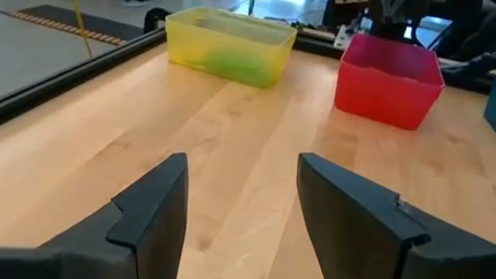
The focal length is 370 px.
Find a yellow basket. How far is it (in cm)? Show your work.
Pixel: (227, 44)
Opposite edges: (166, 29), (286, 59)
Size in pixels = sqrt((286 - 166)^2 + (59 - 29)^2) = 124 px
Actual size: about 18.5 cm
Distance from the camera = focal length * actual size / size in pixels = 370 * 18.5 / 124 = 55.2 cm
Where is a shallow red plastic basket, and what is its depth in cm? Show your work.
Pixel: (391, 82)
Opposite edges: (340, 67), (437, 95)
Size in pixels = sqrt((437 - 340)^2 + (95 - 67)^2) = 101 px
Actual size: about 11.9 cm
Distance from the camera = focal length * actual size / size in pixels = 370 * 11.9 / 101 = 43.6 cm
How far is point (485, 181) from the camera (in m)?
0.373
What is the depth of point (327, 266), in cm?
8.8
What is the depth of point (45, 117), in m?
0.396
